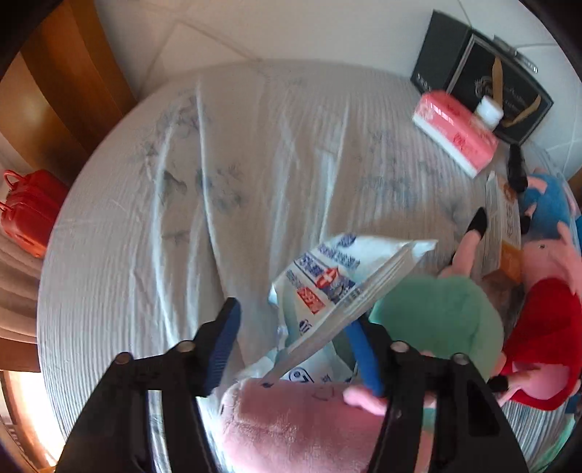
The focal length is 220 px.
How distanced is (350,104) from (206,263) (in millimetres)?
267

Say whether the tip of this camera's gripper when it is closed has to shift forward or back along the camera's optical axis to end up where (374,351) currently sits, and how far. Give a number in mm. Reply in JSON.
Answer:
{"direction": "back", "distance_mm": 54}

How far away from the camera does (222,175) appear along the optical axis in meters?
0.200

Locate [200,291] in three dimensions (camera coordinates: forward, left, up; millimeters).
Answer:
(156, 66, -34)

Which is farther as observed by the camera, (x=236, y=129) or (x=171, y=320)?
(x=236, y=129)

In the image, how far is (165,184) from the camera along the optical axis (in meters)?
0.190

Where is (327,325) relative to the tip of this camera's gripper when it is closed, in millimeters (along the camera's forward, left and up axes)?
(-35, -17, -1)

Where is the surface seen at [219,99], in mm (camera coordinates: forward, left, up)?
(254, 98, 203)

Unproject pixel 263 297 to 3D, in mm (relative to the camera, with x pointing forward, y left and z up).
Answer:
(162, 19, -39)

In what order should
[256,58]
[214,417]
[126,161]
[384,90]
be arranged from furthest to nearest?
1. [256,58]
2. [384,90]
3. [126,161]
4. [214,417]

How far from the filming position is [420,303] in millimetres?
103

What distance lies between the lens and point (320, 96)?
0.257 metres

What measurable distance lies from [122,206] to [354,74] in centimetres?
40.3

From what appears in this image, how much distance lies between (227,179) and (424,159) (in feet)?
0.734

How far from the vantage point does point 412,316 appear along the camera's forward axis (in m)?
0.101

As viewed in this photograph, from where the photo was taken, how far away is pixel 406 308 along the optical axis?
4.10 inches

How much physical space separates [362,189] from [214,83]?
293 mm

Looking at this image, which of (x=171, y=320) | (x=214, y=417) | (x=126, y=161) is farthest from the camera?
(x=126, y=161)

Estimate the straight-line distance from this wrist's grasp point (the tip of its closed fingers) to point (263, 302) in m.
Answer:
0.037

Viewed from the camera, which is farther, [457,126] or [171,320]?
[457,126]

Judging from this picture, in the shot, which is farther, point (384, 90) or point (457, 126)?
point (384, 90)

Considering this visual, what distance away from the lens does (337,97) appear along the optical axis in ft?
0.844

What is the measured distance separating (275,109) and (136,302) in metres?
0.264

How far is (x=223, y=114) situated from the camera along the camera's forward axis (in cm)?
23.9

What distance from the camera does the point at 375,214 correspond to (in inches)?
7.49

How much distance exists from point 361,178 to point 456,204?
0.392 feet

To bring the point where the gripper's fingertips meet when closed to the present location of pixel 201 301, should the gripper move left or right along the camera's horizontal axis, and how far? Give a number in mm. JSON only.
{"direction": "left", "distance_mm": 65}
